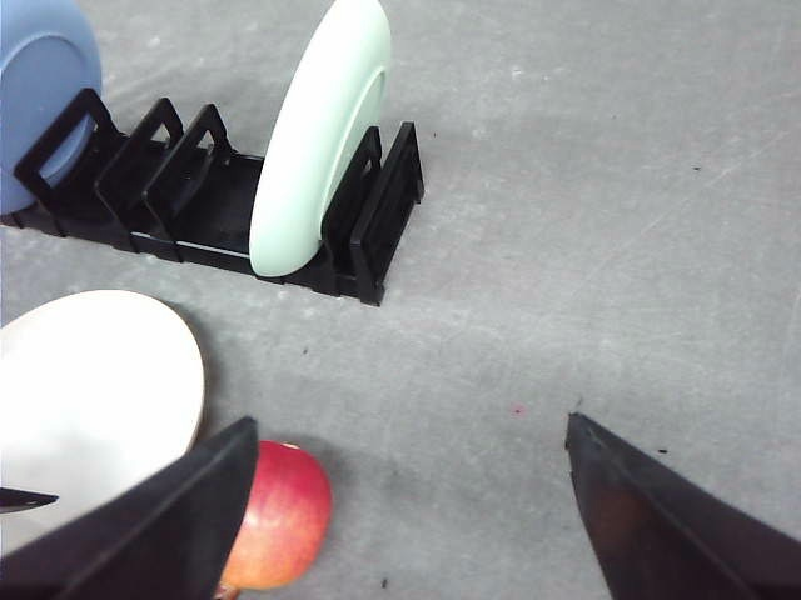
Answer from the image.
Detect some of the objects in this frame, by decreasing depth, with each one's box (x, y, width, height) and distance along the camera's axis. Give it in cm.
- blue plate: [0, 0, 101, 214], 44.0 cm
- black dish rack: [1, 89, 423, 217], 44.0 cm
- white plate: [0, 291, 204, 263], 42.1 cm
- white plate: [250, 0, 140, 276], 30.8 cm
- red apple: [222, 441, 110, 149], 29.6 cm

